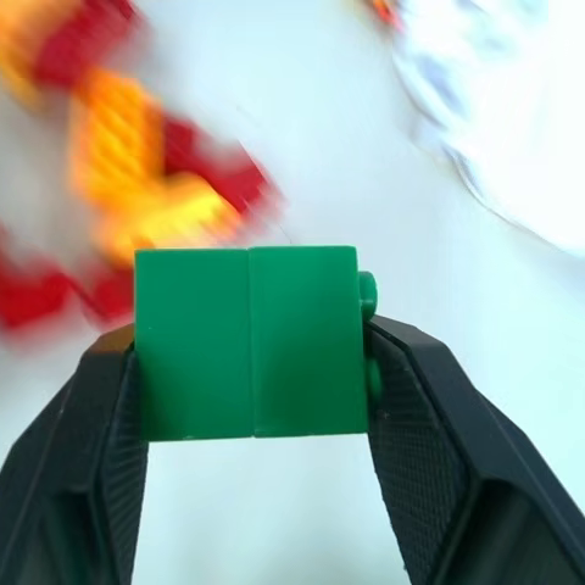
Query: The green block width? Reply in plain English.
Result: The green block is approximately 0.040 m in width.
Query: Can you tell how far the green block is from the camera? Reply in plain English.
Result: The distance between the lens and the green block is 0.084 m.
